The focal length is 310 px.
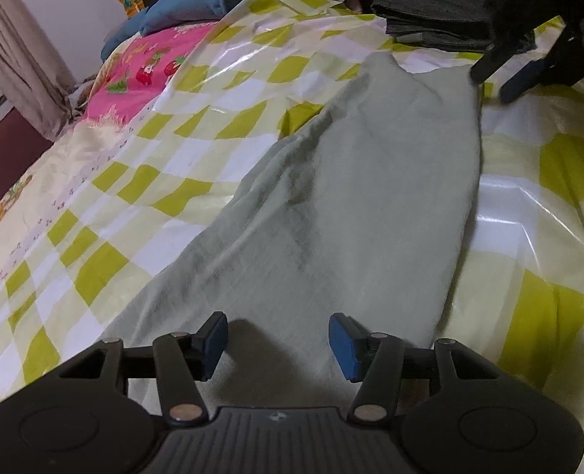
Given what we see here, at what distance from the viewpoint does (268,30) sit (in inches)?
17.39

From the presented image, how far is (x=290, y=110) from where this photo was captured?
29.0 centimetres

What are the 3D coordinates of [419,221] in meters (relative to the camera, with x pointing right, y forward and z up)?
(0.077, 0.176, 0.009)

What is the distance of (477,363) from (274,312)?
111mm

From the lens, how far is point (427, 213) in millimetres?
176

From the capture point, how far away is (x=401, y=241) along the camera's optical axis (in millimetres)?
174

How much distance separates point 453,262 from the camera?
0.489ft

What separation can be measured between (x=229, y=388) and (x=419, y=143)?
0.209 metres

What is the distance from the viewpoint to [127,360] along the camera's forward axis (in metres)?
0.084

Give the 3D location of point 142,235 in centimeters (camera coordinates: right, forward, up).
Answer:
(-13.1, 25.0, 0.2)

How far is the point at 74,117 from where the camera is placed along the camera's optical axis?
1.358m

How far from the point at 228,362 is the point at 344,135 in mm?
195

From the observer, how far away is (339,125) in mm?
259

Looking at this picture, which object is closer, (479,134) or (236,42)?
(479,134)

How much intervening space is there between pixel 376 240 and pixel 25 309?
37.3 centimetres

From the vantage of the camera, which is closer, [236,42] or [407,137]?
[407,137]

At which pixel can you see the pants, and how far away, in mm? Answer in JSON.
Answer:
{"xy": [350, 207], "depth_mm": 201}
